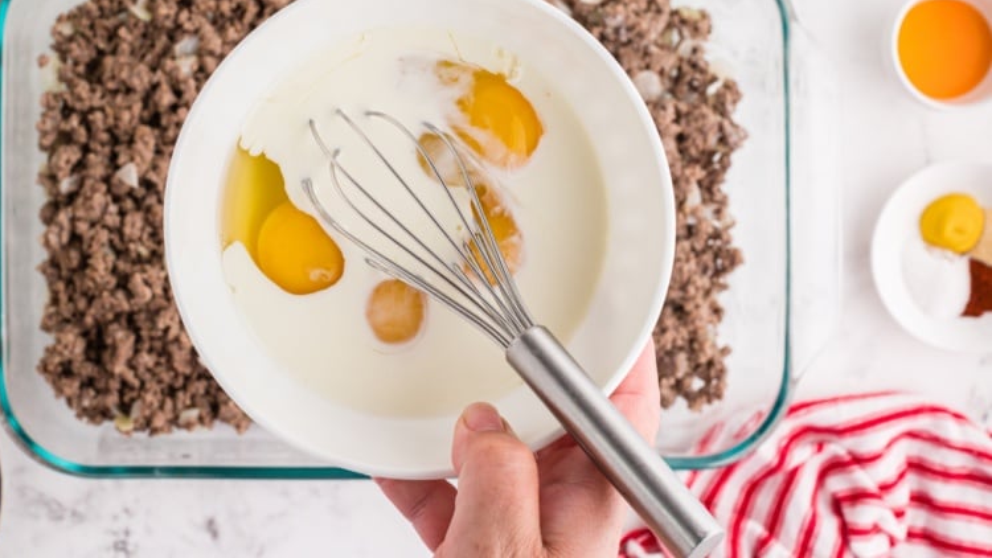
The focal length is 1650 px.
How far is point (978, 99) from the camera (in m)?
0.757
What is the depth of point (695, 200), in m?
0.692
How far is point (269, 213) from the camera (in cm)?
61.2
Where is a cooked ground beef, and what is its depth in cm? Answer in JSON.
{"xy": [148, 114], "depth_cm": 68.6}
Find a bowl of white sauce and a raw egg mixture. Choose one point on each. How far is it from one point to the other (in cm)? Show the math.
Bowl of white sauce: pixel (348, 308), depth ≈ 60.6 cm
Raw egg mixture: pixel (333, 275), depth ≈ 60.8 cm
Gap in the image plane ≈ 1.3 cm
Depth gap = 60.8 - 60.6 = 0.2 cm
Straight-line distance = sqrt(gap in the image plane^2 + depth gap^2) = sqrt(1.3^2 + 0.2^2) = 1.3 cm
